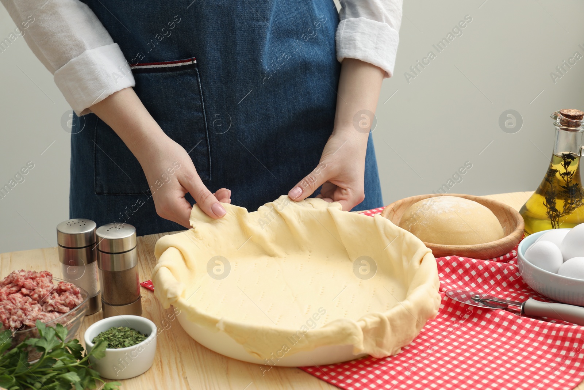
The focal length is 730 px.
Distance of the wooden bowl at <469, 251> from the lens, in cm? around 91.5 centimetres
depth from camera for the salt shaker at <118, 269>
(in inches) around 31.6 inches
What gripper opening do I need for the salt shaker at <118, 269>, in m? around 0.042 metres
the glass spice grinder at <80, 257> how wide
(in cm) around 4.1 centimetres
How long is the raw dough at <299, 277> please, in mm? around 331 millimetres
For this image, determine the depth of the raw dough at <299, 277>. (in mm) around 884 millimetres
